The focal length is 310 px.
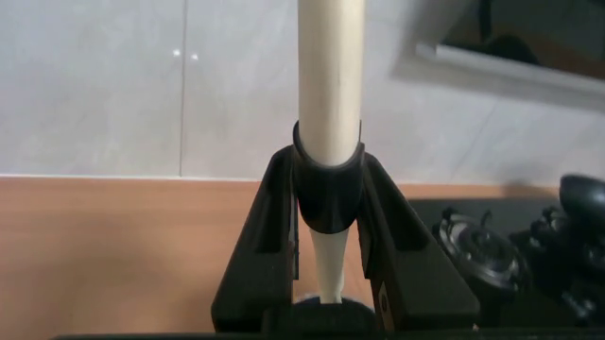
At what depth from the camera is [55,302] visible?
1.314 ft

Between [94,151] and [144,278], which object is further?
[94,151]

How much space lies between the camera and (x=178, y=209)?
1.939 feet

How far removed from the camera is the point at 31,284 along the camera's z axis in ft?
1.341

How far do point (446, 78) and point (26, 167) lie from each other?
85.1 cm

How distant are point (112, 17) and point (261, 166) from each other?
15.82 inches

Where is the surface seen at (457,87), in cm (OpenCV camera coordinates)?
(33.7, -18.8, 65.2)

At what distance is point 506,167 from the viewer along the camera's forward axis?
0.882m

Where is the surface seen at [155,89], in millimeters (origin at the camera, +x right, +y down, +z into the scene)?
(-268, -157, 559)

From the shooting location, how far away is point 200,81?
1.889 ft

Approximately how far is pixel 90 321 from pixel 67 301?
4.5 centimetres

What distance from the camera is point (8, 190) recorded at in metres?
0.516

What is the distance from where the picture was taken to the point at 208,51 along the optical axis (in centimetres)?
54.8

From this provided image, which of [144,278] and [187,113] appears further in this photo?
[187,113]

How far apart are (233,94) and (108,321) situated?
432 mm

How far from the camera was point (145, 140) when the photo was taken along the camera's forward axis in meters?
0.614

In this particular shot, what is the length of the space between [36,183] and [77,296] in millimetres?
262

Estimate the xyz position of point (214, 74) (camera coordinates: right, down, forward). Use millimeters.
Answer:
(-164, -190, 575)

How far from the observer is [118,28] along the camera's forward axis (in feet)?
1.587

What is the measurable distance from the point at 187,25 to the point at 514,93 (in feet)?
2.380
